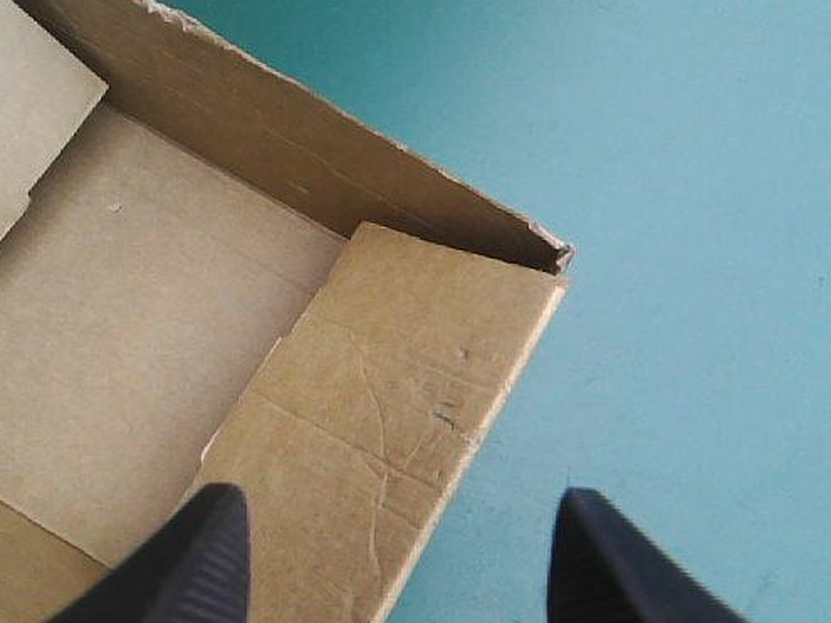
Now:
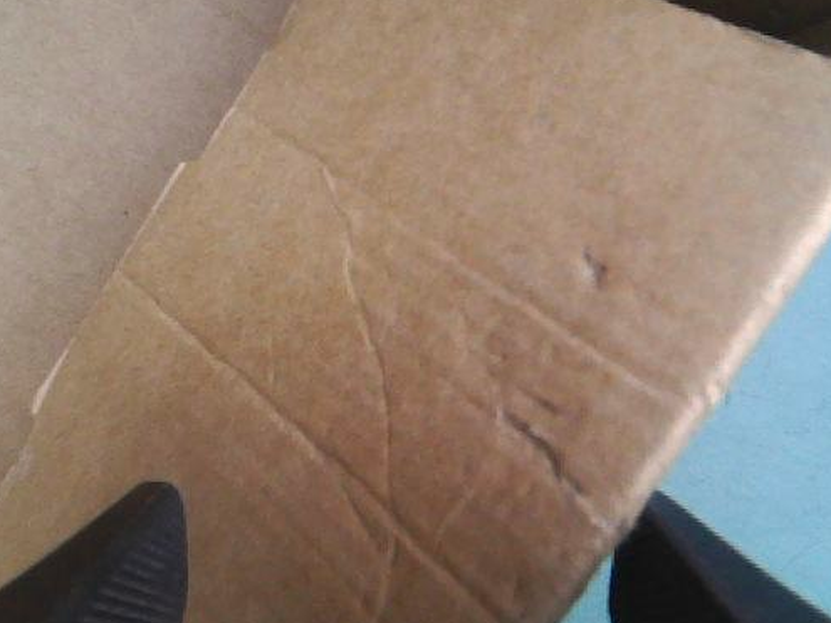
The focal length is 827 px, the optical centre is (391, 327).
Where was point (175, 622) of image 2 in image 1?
on the gripper
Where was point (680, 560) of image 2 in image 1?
on the gripper
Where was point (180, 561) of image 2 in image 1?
on the gripper
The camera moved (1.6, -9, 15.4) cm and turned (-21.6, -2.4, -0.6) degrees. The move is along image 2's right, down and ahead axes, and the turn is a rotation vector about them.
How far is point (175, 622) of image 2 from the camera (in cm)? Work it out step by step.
Same point in image 1: it moves with the camera, so can't triangulate
Depth: about 11.7 cm
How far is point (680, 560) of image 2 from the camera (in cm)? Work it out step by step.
Same point in image 1: it moves with the camera, so can't triangulate
Depth: about 9.8 cm
